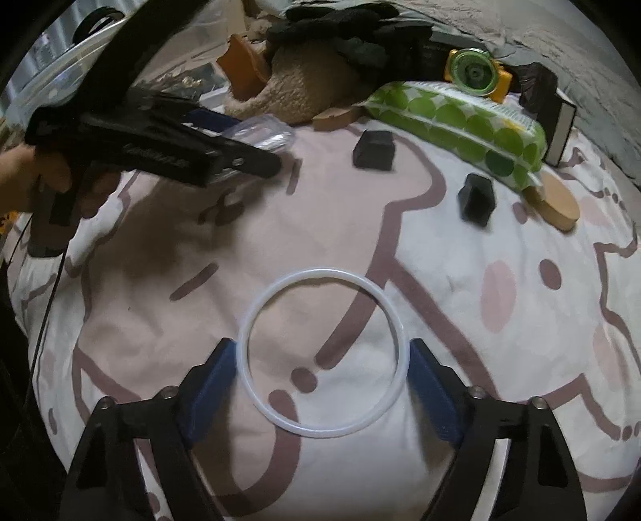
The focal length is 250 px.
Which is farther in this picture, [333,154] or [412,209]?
[333,154]

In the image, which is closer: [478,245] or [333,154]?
[478,245]

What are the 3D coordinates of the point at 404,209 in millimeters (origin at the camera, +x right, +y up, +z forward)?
(52, 42, 147)

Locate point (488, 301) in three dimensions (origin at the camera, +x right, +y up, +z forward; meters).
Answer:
(0.092, -0.014, 0.114)

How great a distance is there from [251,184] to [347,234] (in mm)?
84

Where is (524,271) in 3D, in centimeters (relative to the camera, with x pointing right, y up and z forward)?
(13.1, 0.3, 12.0)

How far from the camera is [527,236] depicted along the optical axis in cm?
13.3

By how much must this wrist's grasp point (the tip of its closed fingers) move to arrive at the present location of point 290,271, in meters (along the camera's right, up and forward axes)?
(-0.018, 0.039, 0.002)

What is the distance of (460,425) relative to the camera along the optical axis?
60mm

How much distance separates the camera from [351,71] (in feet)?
0.676

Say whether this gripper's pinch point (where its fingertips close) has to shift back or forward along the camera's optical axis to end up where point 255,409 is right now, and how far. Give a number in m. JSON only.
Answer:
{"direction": "back", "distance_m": 0.032}

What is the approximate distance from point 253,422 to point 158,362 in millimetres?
61

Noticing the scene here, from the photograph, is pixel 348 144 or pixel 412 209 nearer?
pixel 412 209

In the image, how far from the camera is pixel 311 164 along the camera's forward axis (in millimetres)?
175

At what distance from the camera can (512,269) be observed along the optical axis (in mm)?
121

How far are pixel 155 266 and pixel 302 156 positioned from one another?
0.450ft

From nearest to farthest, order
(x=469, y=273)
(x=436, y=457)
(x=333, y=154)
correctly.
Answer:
(x=436, y=457), (x=469, y=273), (x=333, y=154)

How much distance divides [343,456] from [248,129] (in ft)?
0.737

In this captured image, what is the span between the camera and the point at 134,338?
0.112m

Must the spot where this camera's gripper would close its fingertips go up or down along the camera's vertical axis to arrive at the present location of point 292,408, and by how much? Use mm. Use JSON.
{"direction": "down", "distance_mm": 23}

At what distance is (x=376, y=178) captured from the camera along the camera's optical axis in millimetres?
164

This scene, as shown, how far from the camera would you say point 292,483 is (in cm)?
7.9

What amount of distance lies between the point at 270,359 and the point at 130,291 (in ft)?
0.360

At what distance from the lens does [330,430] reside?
9.3cm

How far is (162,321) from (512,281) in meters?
0.208

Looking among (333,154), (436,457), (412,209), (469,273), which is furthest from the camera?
(333,154)

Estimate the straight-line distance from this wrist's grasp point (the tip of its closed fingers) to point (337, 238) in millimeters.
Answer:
59
